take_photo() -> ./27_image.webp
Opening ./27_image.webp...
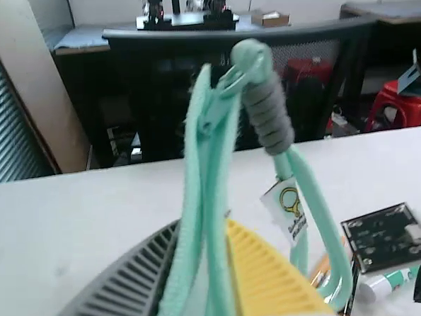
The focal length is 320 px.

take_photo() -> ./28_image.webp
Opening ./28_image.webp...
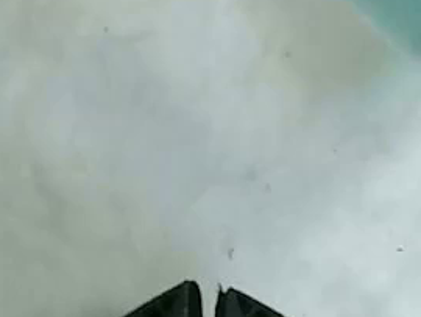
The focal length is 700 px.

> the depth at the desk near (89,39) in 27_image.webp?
146.7 centimeters
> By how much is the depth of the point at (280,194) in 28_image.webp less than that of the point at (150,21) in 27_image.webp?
98.4 centimeters
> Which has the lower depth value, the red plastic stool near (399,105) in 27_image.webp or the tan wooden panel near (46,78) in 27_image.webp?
the tan wooden panel
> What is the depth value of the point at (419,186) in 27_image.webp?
44.5 centimeters
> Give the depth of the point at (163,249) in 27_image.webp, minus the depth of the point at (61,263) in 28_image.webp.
-4.9 centimeters
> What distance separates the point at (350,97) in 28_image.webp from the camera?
17.6 centimeters
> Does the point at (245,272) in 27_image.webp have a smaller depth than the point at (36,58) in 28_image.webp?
yes
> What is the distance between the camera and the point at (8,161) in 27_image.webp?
89.6 centimeters
